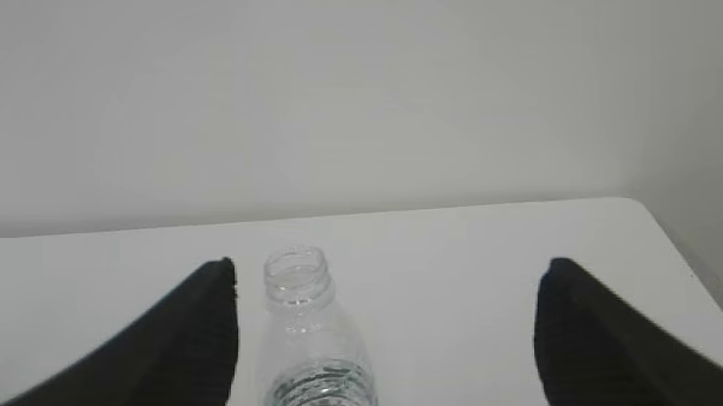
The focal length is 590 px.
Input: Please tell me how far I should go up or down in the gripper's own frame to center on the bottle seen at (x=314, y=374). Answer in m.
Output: 0.134 down
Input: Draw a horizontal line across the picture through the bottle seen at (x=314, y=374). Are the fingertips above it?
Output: yes
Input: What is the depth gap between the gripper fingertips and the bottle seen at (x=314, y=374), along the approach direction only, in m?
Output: 0.111
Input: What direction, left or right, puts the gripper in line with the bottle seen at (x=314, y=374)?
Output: left
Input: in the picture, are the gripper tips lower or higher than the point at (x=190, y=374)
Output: higher
